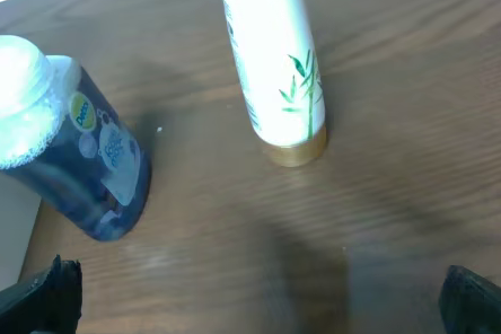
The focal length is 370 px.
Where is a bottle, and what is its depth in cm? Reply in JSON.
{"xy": [269, 31], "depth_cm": 17.2}
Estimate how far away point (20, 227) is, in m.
0.27
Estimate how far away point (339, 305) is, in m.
0.19
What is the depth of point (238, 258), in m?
0.22
